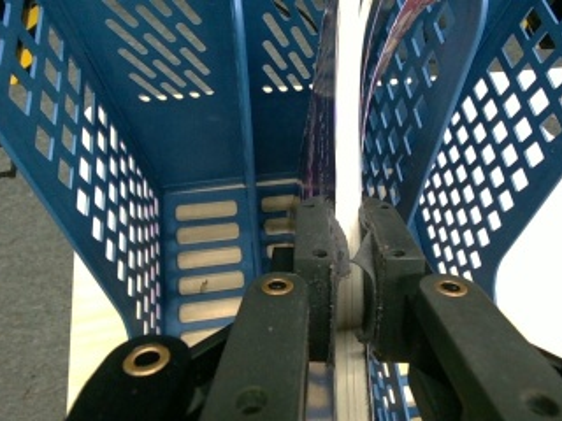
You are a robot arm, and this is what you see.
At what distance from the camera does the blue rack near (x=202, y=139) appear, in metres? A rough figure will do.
0.31
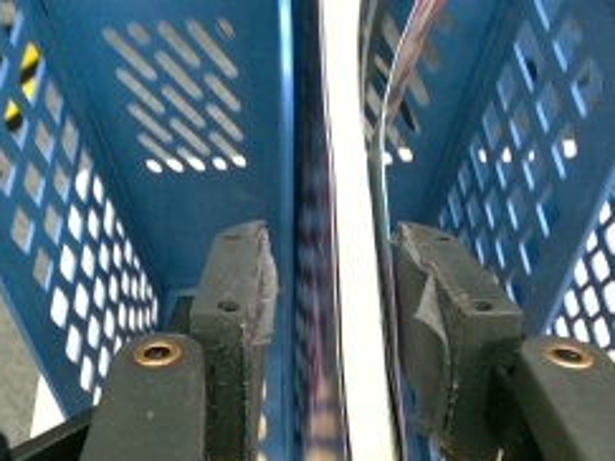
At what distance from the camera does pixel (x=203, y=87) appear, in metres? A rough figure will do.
0.23
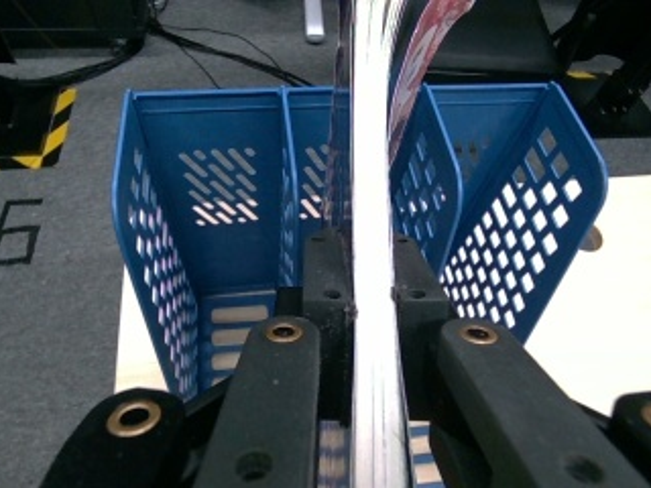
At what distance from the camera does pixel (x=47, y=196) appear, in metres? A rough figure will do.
1.24
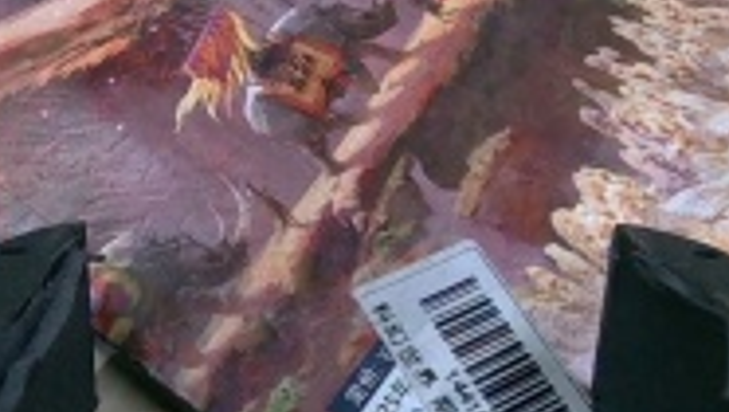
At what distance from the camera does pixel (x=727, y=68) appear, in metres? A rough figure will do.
0.15
